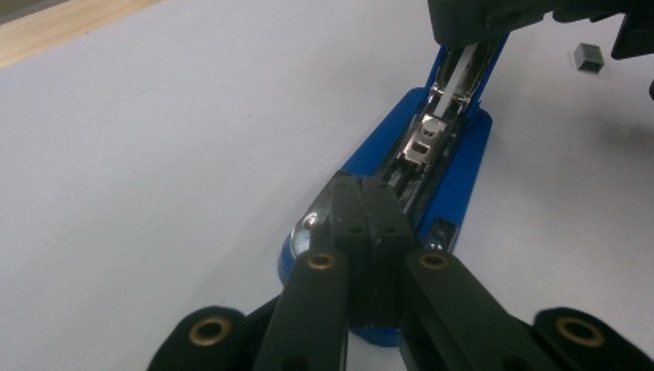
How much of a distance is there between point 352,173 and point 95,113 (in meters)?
0.14

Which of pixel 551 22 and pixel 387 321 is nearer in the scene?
pixel 387 321

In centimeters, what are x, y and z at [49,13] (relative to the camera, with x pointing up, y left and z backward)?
(14.4, 23.2, -28.2)

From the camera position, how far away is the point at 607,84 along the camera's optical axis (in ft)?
0.74

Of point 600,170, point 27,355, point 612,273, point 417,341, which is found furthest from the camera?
point 600,170

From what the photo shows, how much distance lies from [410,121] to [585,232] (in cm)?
9.0

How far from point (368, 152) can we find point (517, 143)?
0.09m

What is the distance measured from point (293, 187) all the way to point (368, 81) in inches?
3.70

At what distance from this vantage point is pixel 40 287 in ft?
0.39

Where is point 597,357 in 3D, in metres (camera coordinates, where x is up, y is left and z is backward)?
(-0.025, -0.039, -0.050)

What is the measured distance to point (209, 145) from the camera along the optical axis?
0.549 ft

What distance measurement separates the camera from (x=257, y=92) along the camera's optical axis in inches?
7.70

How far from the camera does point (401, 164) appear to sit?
133mm

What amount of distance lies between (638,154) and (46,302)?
0.28 metres

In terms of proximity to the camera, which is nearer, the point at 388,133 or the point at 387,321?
the point at 387,321

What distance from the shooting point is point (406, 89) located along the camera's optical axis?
0.679 ft

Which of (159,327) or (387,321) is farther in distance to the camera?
(159,327)

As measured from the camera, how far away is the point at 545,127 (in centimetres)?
19.3

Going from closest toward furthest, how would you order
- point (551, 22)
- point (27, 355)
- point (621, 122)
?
point (27, 355)
point (621, 122)
point (551, 22)

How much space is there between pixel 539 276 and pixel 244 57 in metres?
0.20

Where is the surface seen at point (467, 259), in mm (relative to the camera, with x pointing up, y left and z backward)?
(-30, -56, -138)

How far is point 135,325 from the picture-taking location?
113mm

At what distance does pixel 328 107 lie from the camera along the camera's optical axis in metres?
0.19
